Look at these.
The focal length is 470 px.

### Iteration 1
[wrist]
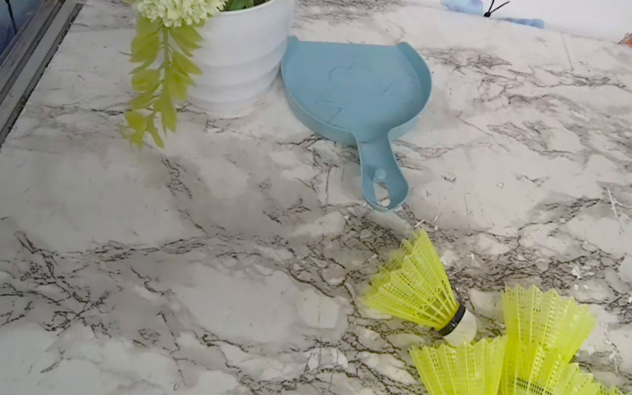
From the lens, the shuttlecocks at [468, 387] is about 28.5 centimetres away.

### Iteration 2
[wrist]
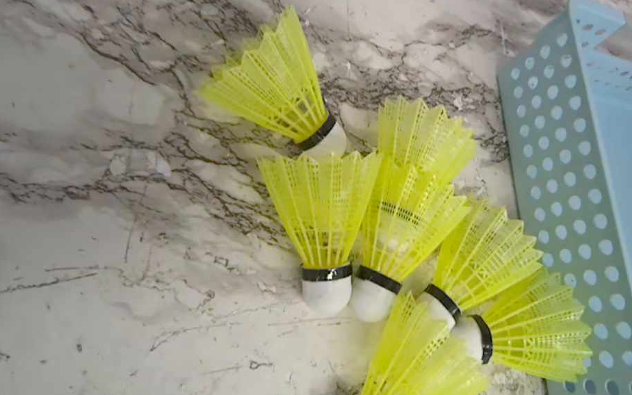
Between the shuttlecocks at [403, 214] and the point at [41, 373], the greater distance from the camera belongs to the shuttlecocks at [403, 214].

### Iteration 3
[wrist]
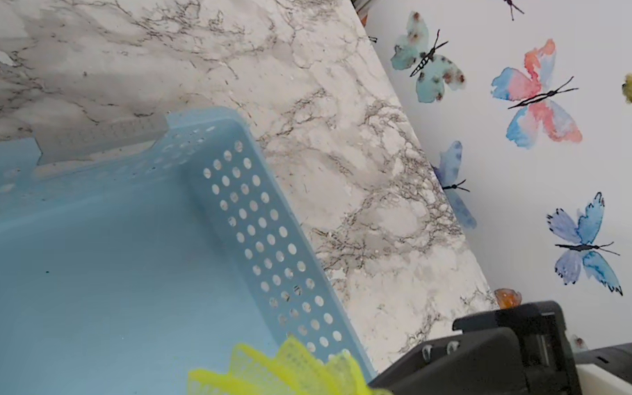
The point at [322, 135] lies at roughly 58.7 centimetres from the camera.
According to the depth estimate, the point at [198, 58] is 50.4 centimetres from the camera.
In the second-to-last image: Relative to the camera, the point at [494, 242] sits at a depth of 26.3 centimetres.
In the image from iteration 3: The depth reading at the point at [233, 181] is 39.9 centimetres.
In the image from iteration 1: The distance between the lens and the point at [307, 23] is 49.2 centimetres.
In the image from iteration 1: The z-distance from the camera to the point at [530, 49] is 50.6 centimetres.
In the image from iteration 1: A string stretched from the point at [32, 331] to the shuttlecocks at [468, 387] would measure 27.3 centimetres.
